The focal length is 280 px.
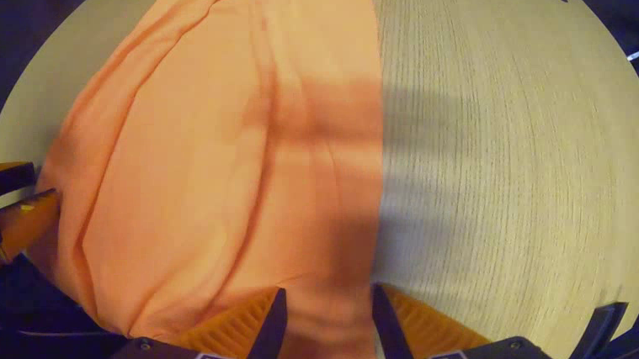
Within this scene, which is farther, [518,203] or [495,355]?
[518,203]

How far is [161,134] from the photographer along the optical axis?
0.484ft

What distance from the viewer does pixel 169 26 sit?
16.7 cm

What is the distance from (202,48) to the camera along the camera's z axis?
16.2 centimetres

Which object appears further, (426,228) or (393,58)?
(393,58)

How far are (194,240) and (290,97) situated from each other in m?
0.108

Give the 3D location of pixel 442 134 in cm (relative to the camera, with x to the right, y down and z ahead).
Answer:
(7.1, -3.0, 14.2)

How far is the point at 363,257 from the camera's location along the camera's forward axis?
13.3 cm

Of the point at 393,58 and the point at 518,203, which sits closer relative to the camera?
the point at 518,203

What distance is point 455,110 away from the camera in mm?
146

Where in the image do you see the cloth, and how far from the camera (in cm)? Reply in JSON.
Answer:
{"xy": [329, 122], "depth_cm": 14.6}

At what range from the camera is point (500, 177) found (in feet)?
0.436

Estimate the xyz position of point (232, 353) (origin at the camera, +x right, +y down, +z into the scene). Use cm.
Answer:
(-3.4, 7.5, 7.9)

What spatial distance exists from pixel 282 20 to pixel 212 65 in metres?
0.065

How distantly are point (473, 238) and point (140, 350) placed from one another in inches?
6.46

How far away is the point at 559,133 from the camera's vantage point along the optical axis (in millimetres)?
139

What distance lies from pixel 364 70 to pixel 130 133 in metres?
0.162

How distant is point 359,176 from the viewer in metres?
0.140
